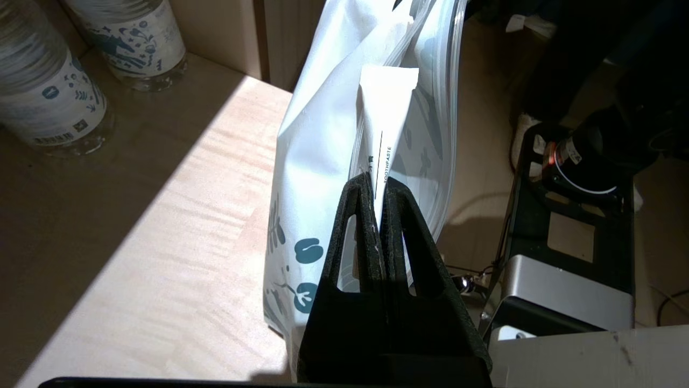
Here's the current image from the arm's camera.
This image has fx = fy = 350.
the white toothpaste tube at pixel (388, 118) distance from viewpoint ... 0.114 metres
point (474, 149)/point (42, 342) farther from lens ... point (474, 149)
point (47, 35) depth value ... 0.225 metres
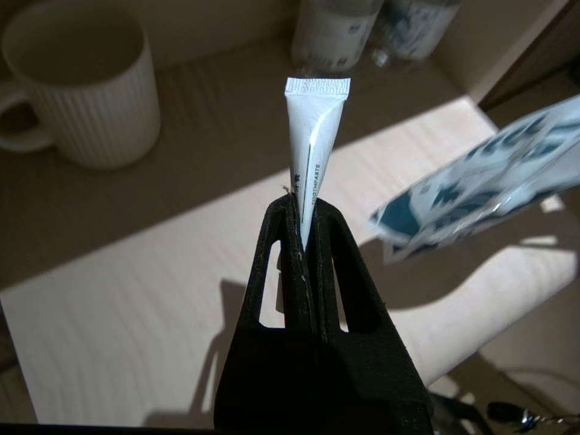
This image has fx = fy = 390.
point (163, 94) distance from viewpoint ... 0.361 metres
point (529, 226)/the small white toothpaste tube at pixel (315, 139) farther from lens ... point (529, 226)
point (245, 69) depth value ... 0.392 metres
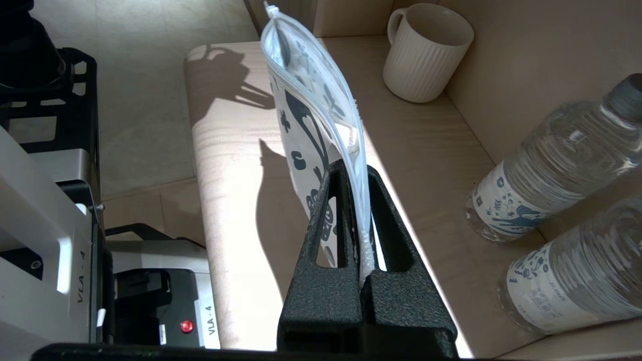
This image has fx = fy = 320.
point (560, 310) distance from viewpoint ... 0.252 metres
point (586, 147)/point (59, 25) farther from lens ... point (59, 25)
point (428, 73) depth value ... 0.408 metres
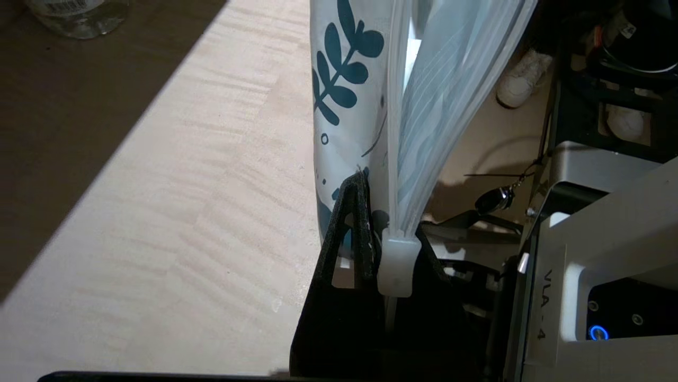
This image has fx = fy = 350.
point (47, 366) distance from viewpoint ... 0.184 metres
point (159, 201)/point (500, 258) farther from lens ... point (500, 258)
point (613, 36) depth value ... 0.382 metres
